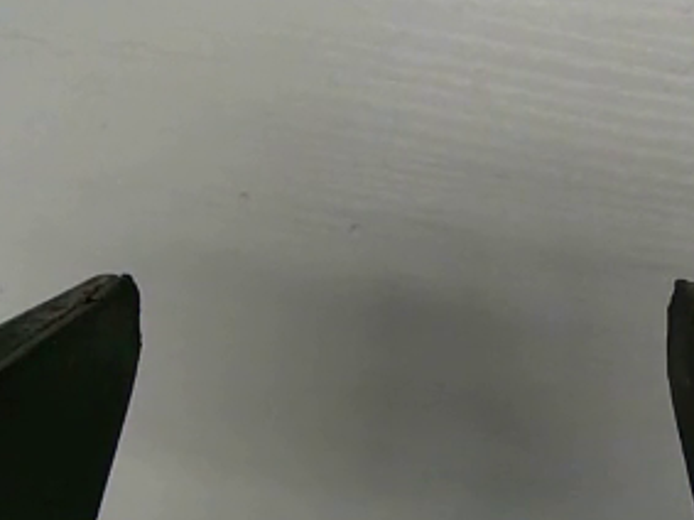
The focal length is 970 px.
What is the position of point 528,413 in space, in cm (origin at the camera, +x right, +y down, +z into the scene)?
(5.4, 4.5, 28.7)

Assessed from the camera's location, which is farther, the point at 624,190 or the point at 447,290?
the point at 447,290

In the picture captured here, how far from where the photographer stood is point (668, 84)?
24.9 centimetres

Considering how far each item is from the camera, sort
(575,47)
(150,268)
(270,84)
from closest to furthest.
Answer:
(575,47) → (270,84) → (150,268)

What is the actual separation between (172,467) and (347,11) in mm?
157

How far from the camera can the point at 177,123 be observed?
0.285 m

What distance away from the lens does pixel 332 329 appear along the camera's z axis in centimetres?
29.3

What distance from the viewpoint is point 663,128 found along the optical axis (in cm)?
25.3

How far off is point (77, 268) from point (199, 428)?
0.063 meters

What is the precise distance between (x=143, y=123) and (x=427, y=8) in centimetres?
9.1

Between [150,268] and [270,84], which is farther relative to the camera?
[150,268]

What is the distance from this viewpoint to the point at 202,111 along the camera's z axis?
0.282 m

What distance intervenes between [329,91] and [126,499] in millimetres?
153

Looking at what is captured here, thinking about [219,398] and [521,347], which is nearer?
[521,347]

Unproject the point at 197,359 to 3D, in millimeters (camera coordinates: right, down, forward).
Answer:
(-46, 30, 307)

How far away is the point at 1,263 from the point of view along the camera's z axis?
0.312 metres

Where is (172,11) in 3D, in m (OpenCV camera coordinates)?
(-0.049, -0.071, 0.275)

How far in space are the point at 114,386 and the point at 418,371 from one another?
0.516 ft

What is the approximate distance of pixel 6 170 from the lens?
302mm

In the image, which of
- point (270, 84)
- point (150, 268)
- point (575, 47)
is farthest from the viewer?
point (150, 268)

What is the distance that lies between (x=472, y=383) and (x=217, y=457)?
0.087 meters

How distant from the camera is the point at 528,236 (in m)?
0.271

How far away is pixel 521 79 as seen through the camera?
0.846 ft
